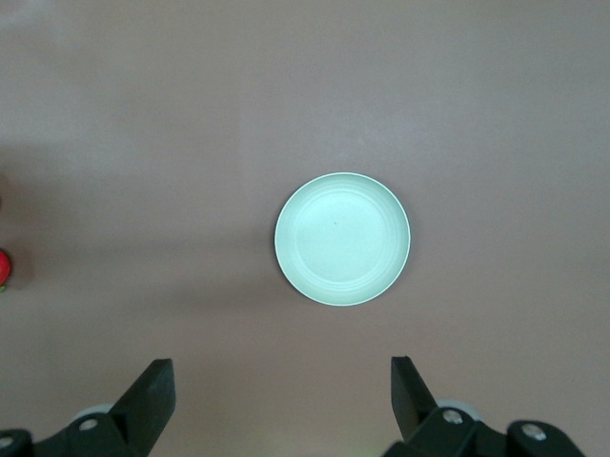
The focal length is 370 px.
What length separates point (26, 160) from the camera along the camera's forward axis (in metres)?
0.615

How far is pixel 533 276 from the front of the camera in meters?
0.637

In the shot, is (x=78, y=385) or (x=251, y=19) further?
(x=78, y=385)

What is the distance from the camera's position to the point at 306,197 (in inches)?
24.03

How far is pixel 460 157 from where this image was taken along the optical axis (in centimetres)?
61.1

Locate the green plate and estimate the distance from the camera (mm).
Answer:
(342, 238), 626 mm

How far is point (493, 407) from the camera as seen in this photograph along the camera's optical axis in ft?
2.203

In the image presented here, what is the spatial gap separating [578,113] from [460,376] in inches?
19.31

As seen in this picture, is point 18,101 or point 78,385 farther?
point 78,385

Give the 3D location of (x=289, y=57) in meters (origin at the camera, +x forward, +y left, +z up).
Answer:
(0.591, 0.029, 0.278)

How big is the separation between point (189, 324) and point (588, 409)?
743 millimetres

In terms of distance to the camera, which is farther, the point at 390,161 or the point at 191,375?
the point at 191,375

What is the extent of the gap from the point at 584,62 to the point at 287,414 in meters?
0.784

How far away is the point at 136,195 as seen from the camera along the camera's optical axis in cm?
62.3

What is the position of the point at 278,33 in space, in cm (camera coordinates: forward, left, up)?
(58.6, 4.6, 31.4)

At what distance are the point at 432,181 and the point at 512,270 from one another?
0.213 m

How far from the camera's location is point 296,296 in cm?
64.5

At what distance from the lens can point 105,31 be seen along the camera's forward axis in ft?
1.926
